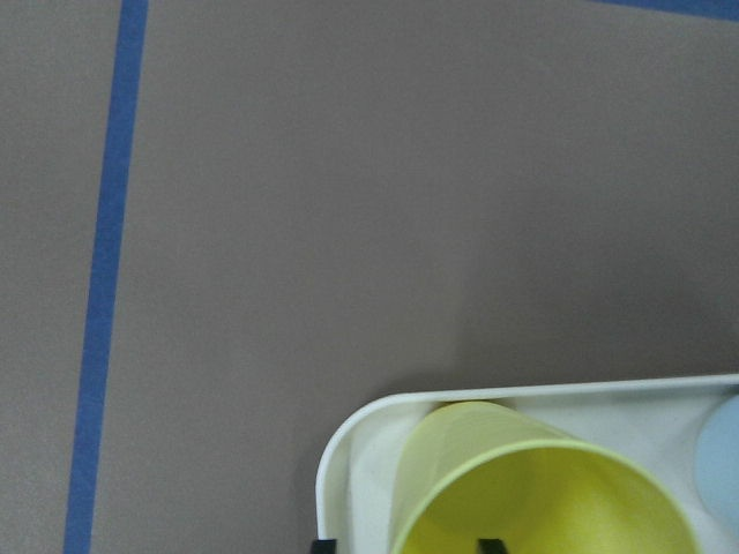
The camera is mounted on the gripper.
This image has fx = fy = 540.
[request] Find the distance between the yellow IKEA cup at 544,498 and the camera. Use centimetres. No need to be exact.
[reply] 20 cm
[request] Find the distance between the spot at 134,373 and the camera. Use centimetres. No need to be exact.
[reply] 20 cm
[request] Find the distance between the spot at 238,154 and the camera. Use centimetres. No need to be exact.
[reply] 20 cm
